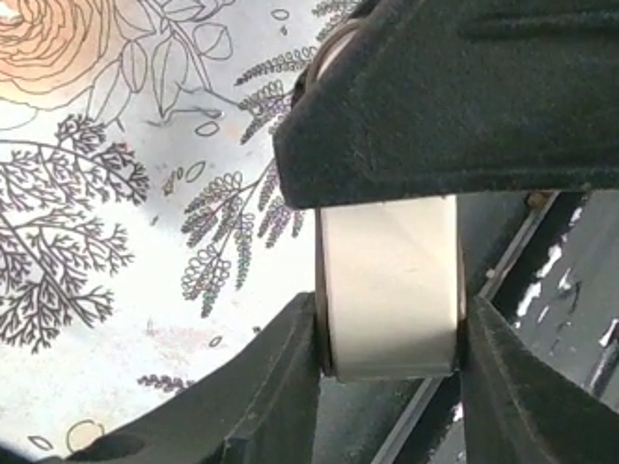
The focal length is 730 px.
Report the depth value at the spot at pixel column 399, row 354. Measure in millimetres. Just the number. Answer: 122
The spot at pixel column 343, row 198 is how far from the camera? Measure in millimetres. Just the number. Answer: 110
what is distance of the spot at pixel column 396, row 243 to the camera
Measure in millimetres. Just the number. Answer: 113
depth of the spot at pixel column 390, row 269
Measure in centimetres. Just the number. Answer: 11.5
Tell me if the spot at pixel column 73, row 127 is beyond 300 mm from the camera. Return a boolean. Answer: False
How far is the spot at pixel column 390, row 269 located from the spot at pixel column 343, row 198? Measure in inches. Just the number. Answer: 0.6
